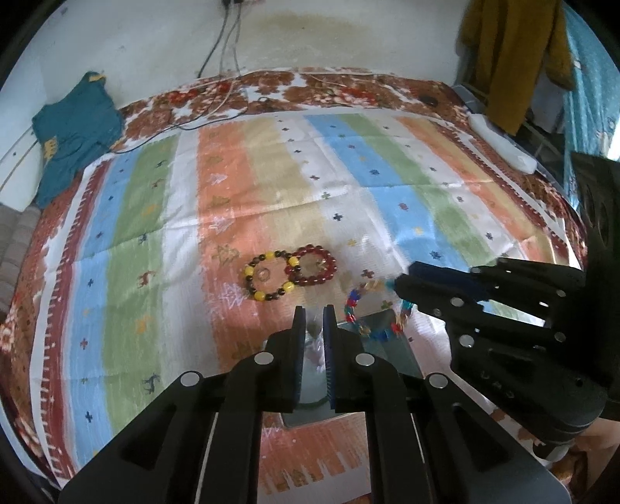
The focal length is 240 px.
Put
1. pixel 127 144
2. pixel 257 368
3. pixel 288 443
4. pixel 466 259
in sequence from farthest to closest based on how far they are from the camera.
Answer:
pixel 127 144
pixel 466 259
pixel 288 443
pixel 257 368

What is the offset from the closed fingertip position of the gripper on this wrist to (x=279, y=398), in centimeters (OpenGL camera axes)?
(-1.0, -0.8, 6.9)

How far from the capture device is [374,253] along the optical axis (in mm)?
359

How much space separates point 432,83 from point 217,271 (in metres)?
1.261

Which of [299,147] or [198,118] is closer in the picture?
[299,147]

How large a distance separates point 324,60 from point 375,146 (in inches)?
24.07

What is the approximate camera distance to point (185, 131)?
1.778 ft

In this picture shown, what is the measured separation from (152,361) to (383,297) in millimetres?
316

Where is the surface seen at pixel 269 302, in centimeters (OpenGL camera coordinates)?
(-5.8, -6.2, -30.2)

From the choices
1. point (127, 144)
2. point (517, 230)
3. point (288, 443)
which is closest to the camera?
point (288, 443)

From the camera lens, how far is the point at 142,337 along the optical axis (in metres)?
0.241

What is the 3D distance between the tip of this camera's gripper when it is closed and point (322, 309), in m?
0.178

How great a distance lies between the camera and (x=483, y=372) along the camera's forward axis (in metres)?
0.067

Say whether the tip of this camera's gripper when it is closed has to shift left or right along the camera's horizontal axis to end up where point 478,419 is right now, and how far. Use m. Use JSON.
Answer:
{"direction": "right", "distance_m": 0.046}

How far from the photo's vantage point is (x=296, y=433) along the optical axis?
203mm

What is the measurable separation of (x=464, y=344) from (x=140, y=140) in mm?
846

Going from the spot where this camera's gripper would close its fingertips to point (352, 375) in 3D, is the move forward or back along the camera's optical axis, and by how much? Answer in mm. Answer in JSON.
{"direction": "back", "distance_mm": 60}

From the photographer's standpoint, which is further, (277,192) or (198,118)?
(198,118)

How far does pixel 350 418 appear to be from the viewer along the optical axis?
0.216 meters

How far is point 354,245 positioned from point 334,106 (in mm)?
617

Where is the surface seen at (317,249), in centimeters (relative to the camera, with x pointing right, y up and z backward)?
(0.5, 0.9, -35.6)

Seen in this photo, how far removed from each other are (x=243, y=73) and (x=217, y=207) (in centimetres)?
74.9

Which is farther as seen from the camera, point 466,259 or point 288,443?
point 466,259

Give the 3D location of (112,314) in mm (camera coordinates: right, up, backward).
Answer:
(-299, -87, -251)

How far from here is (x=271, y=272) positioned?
328 millimetres

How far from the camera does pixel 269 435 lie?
0.196m

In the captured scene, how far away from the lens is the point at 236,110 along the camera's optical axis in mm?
634
